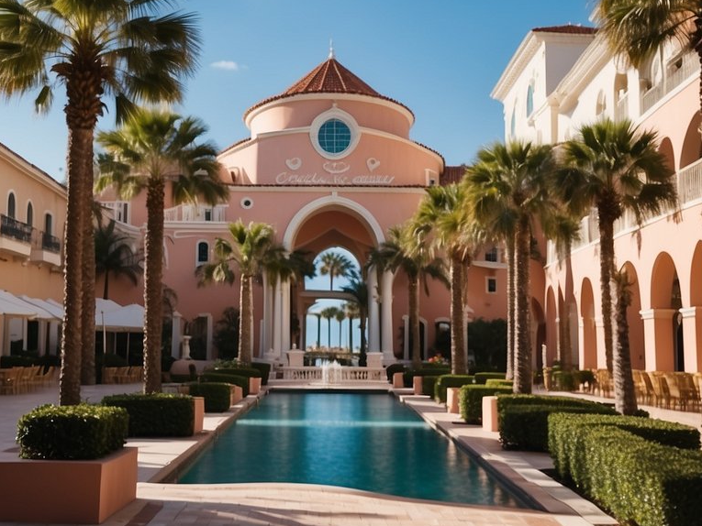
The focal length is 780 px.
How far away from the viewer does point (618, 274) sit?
55.2 ft

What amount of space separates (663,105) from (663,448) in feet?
57.9

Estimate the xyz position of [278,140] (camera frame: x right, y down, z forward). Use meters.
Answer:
(-3.82, -6.42, 41.08)

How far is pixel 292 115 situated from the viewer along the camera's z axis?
4111 centimetres

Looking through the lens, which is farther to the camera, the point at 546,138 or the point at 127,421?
the point at 546,138

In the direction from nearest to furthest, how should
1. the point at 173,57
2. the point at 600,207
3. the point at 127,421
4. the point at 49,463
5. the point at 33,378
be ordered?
the point at 49,463 → the point at 127,421 → the point at 173,57 → the point at 600,207 → the point at 33,378

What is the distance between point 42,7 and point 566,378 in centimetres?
2079

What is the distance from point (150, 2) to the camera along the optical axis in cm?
1129

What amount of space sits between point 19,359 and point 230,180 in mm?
18712

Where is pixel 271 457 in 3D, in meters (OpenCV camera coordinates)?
(-1.29, 3.16, 12.55)

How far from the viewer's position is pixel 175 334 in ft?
127

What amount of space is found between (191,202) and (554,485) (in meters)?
12.5

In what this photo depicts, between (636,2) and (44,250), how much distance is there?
87.7 feet

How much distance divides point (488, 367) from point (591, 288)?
6.30m

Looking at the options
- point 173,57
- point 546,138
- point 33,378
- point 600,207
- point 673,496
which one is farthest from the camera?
point 546,138

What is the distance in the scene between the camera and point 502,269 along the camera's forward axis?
41135 millimetres

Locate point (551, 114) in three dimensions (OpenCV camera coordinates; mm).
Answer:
(8181, -6105, 32611)

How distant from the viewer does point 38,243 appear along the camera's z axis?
30.8 metres

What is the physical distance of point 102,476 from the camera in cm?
672

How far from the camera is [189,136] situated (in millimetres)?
17226

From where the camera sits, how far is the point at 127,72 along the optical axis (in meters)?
12.1

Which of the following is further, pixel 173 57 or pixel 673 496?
pixel 173 57

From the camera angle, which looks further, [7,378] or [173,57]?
[7,378]
